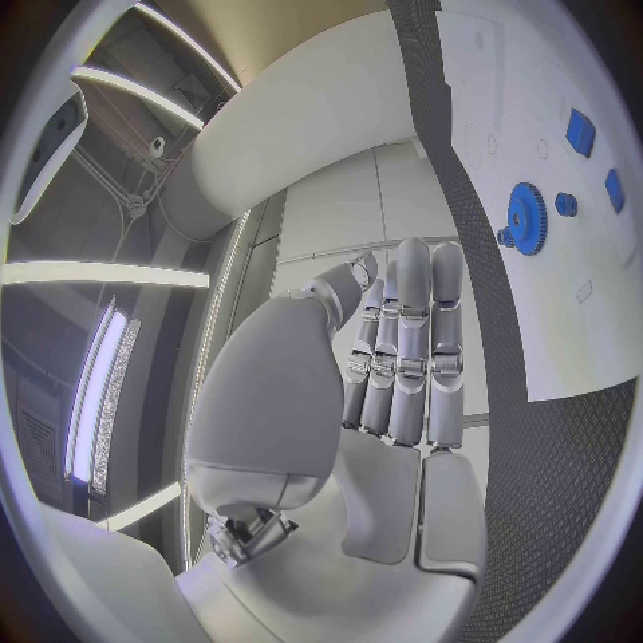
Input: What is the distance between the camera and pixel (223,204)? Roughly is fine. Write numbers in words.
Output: One hundred twenty-three centimetres.
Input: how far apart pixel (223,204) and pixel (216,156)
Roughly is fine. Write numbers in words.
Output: Thirty-four centimetres.
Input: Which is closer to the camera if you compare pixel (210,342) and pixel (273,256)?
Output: Pixel (210,342).
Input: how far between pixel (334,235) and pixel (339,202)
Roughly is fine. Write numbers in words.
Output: Twenty-four centimetres.
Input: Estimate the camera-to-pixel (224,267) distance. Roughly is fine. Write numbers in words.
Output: One hundred thirty-three centimetres.
